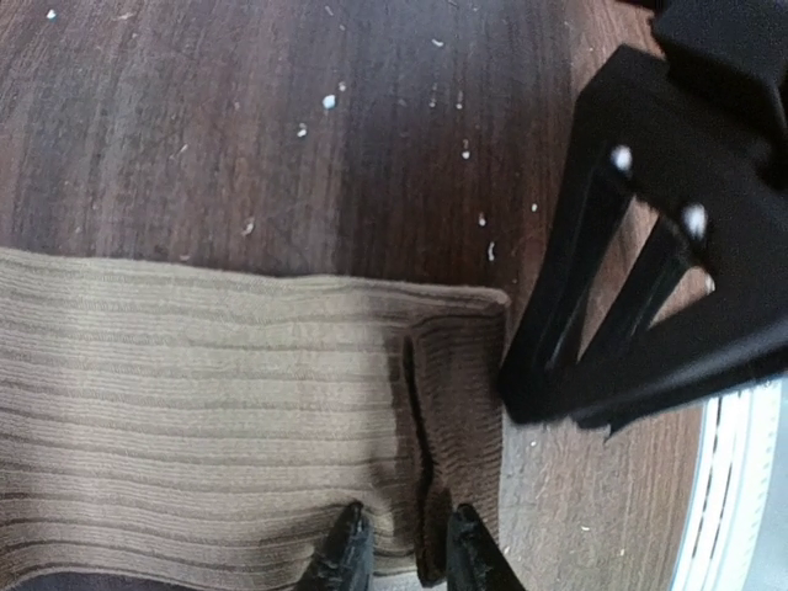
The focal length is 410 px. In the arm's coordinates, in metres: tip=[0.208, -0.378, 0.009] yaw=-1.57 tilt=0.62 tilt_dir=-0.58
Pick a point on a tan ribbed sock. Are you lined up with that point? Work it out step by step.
Tan ribbed sock: at (195, 415)
Going straight down, the gripper lands at: (402, 515)
Error right in the image ~ -0.049 m
Error up in the image ~ 0.028 m
Image right, in the arm's axes = (cos(yaw), sin(yaw)) = (cos(-1.57), sin(-1.57)) = (0.001, -1.000)
Image up, in the arm's axes = (-sin(yaw), cos(yaw)) = (1.000, 0.001)
Move = error right * image right + error up * image up = -0.049 * (0.001, -1.000) + 0.028 * (1.000, 0.001) = (0.028, 0.049) m
Target = tip + move = (0.208, -0.378) + (0.028, 0.049) = (0.236, -0.329) m
Length of the move = sqrt(0.028**2 + 0.049**2) = 0.056 m
Lined up (within 0.02 m)? 0.056 >= 0.02, so no
